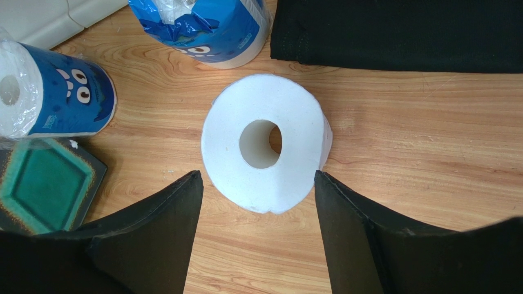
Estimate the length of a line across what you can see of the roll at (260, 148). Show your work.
Physical size: about 10.9 cm
Endpoints: (232, 201), (295, 83)
Size in the image = sqrt((295 - 232)^2 + (201 - 83)^2) = 134 px
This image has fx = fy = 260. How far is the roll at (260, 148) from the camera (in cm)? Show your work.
Distance from the camera = focal length * physical size / size in the image = 260 * 10.9 / 134 = 21.1 cm
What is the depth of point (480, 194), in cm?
27.2
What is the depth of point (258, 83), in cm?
21.1
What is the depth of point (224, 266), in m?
0.358
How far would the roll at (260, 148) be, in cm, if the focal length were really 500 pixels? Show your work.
Distance from the camera = focal length * physical size / size in the image = 500 * 10.9 / 134 = 40.7 cm
